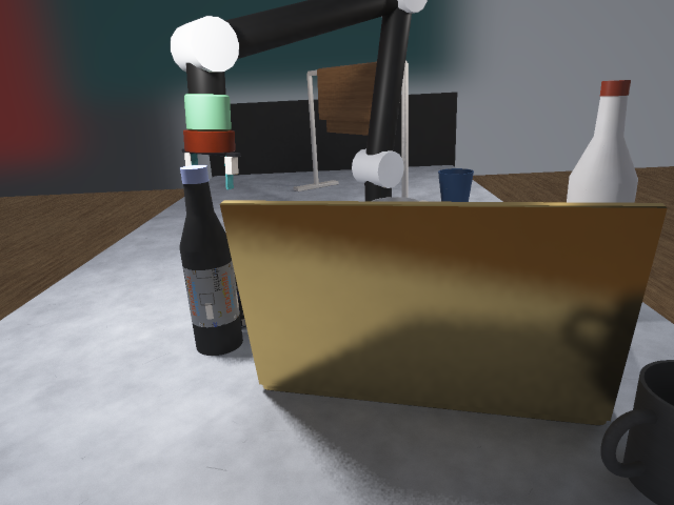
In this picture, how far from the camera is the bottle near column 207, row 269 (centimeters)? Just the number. 55.1
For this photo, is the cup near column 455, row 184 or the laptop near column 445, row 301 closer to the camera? laptop
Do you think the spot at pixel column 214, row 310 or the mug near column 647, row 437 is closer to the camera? mug near column 647, row 437
